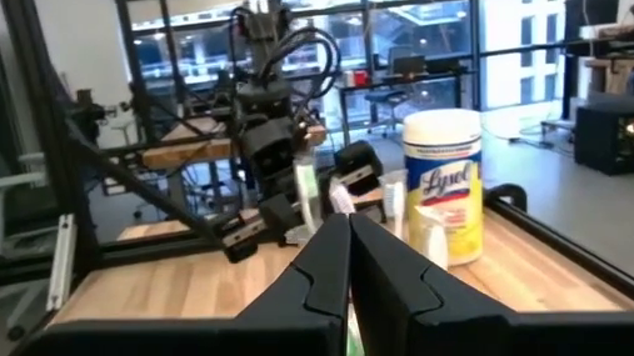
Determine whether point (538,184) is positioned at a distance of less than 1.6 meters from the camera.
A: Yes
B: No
B
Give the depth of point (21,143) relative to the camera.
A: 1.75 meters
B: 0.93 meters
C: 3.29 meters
C
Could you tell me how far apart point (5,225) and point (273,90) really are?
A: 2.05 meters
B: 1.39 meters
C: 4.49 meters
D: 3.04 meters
A
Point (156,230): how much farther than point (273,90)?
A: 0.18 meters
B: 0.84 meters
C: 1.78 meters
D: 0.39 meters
D
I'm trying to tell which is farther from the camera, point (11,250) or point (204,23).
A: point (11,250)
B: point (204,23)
B
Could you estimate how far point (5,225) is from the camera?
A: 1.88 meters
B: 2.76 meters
A
